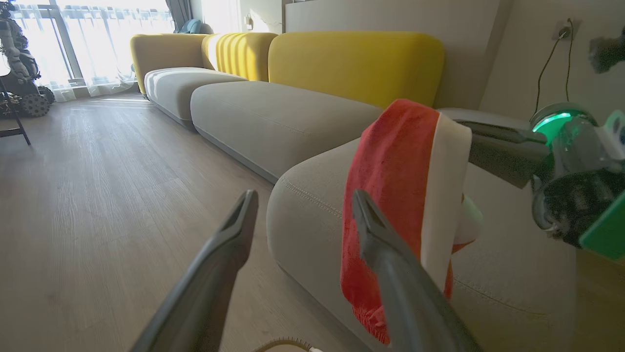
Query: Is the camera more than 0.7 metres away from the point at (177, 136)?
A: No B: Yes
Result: B
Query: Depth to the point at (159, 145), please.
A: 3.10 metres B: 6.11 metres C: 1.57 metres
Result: C
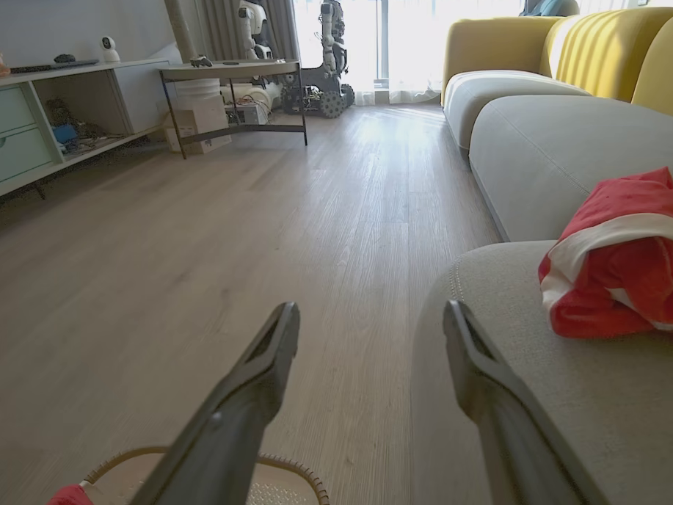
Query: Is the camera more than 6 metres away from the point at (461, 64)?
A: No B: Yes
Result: A
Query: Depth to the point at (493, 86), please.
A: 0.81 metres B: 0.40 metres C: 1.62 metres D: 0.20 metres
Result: C
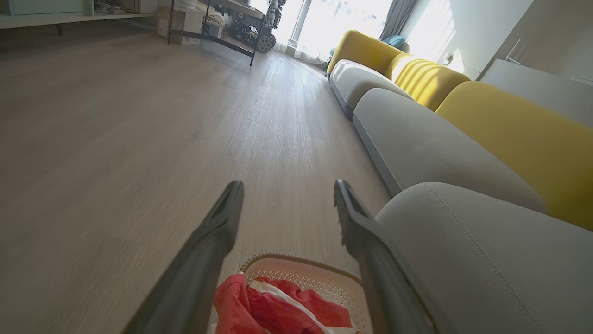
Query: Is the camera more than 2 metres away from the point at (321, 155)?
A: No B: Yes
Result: A
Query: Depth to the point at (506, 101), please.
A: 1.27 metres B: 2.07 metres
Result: A
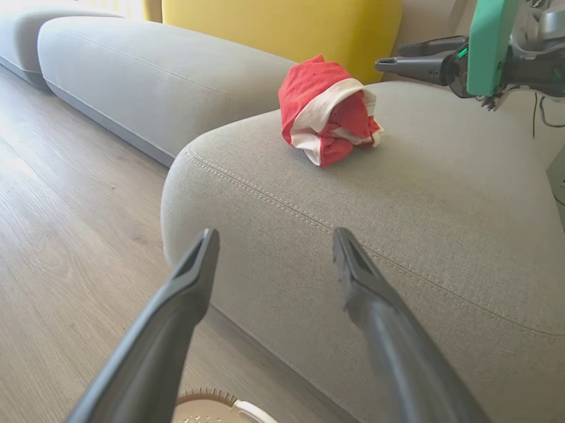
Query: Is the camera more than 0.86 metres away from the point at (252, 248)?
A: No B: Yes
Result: A
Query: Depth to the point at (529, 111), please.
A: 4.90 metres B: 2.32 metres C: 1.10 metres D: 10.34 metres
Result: C
